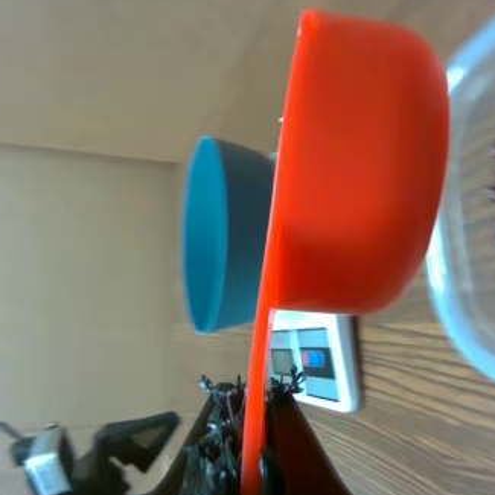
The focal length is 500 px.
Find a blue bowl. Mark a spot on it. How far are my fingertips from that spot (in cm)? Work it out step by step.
Where the fingertips would meet: pixel (263, 411), depth: about 9.5 cm
Blue bowl: pixel (232, 171), depth: about 36.0 cm
Ahead = object depth - fingertip depth = 36.0 - 9.5 = 26.5 cm
Right of the fingertips: about -2.3 cm
Down from the fingertips: about -7.7 cm
Distance = sqrt(ahead^2 + right^2 + down^2) = sqrt(26.5^2 + (-2.3)^2 + (-7.7)^2) = 27.7 cm
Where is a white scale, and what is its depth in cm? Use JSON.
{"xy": [314, 343], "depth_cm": 39.4}
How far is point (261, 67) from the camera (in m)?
0.618
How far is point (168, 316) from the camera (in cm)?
116.0
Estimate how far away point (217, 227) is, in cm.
49.8
